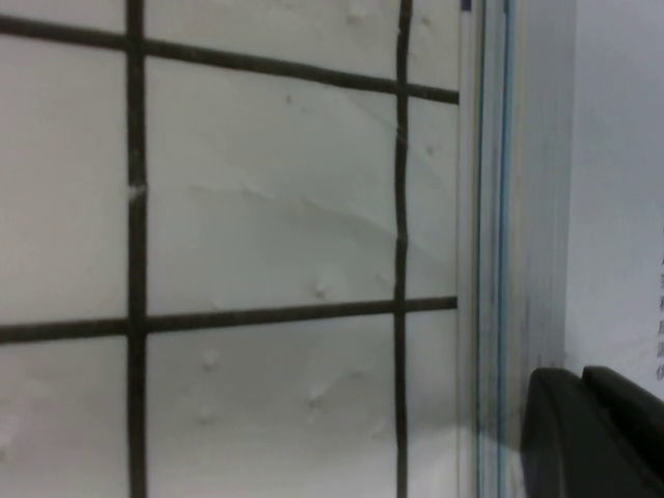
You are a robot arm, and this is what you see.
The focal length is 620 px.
| depth at point [37, 307] | 0.108m |
| more remote of point [18, 314] and point [636, 459] | point [18, 314] |
| foreground pick, point [586, 457] vs point [128, 315] | point [586, 457] |
| sensor-to-point [22, 281] distance | 0.106m |
| distance camera to point [81, 245] | 0.110m |
